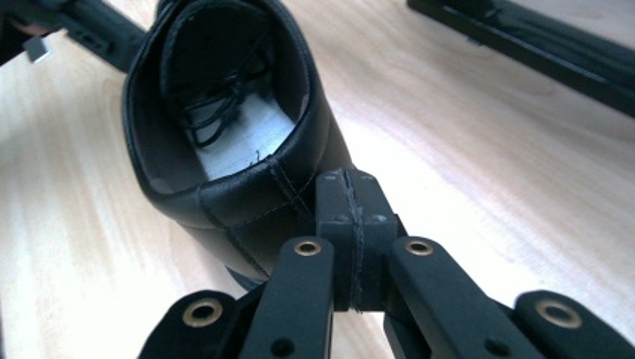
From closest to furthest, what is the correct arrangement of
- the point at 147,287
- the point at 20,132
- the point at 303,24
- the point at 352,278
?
the point at 352,278, the point at 147,287, the point at 303,24, the point at 20,132

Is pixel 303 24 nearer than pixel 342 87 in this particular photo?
No

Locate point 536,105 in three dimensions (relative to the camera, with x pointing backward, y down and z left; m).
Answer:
(-0.183, -0.042, -0.125)

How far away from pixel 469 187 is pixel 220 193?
0.446 feet

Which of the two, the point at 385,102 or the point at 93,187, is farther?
the point at 93,187

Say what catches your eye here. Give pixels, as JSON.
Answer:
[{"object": "white insole", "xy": [240, 150]}]

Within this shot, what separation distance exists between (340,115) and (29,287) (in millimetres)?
235

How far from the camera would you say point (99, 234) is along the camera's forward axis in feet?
0.719

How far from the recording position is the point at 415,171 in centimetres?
18.3

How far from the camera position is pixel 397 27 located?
238mm

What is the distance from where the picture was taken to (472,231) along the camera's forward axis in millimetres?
161

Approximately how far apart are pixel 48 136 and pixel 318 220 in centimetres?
31.4

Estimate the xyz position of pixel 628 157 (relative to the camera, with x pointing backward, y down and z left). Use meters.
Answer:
(-0.159, -0.011, -0.153)

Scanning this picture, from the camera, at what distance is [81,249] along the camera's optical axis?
0.713 ft

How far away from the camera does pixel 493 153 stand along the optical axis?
0.177 m

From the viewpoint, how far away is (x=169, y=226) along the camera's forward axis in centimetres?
20.8

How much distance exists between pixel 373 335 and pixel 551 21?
0.206 m

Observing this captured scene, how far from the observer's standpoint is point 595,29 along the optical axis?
19.7cm
